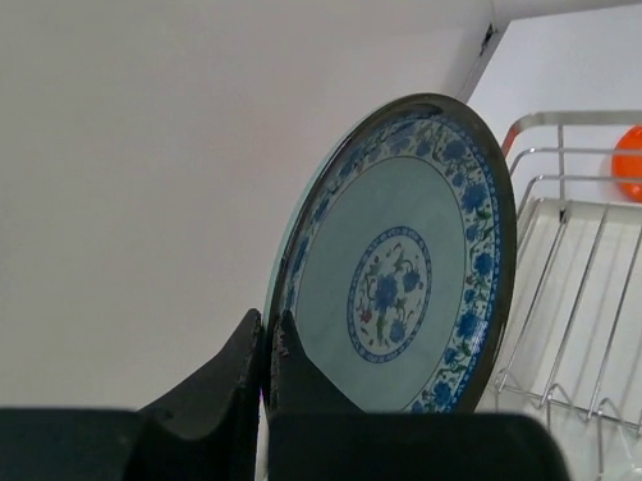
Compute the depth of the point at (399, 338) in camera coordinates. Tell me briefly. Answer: From the lens, the point at (399, 338) is about 20 cm away.
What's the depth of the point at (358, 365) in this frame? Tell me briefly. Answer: Looking through the camera, the point at (358, 365) is about 18 cm away.
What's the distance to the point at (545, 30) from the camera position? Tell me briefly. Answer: Looking through the camera, the point at (545, 30) is about 74 cm away.
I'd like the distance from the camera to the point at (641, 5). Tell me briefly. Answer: The point at (641, 5) lies at roughly 69 cm from the camera.
